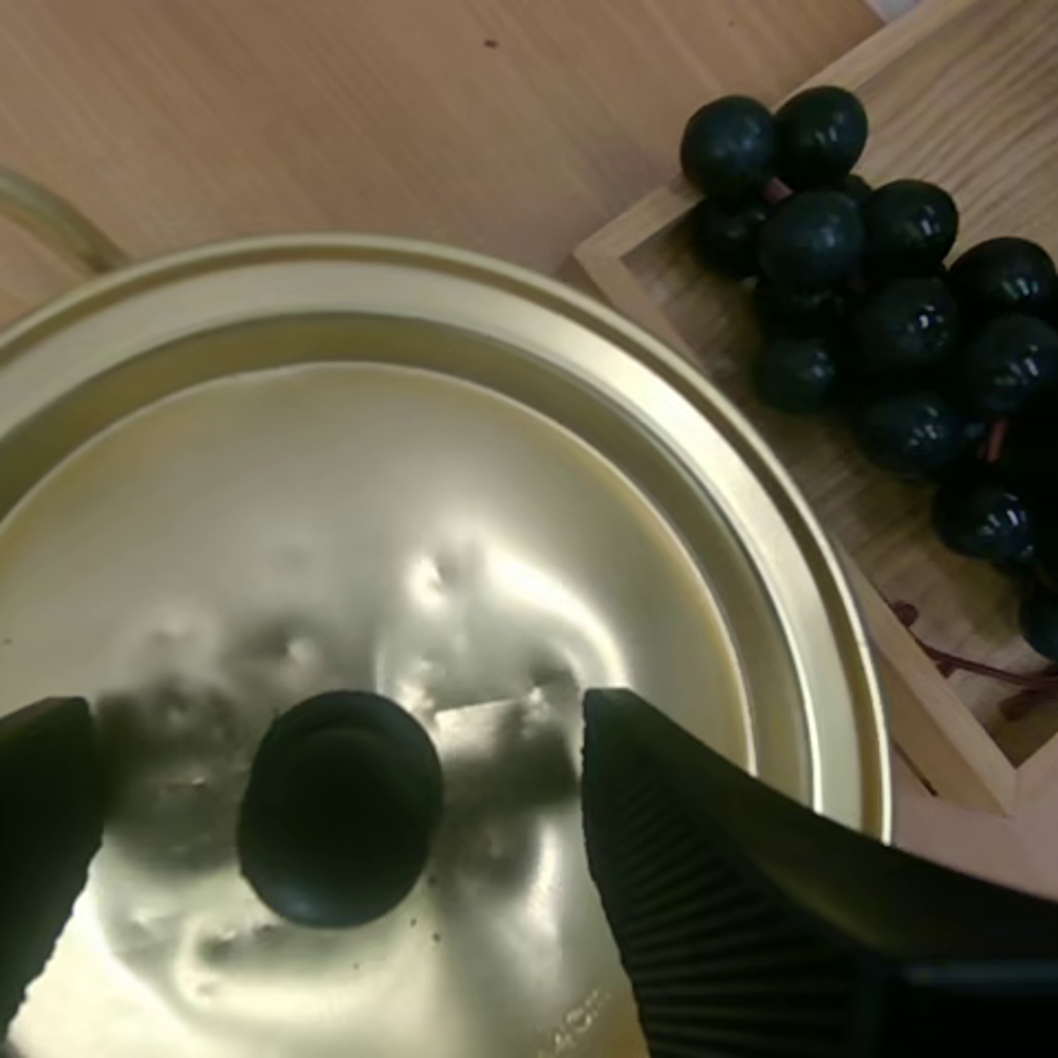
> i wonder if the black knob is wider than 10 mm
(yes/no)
Yes.
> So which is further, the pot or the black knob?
The pot.
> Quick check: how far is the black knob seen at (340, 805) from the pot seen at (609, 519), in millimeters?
65 mm.
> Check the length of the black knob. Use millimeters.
33 mm.
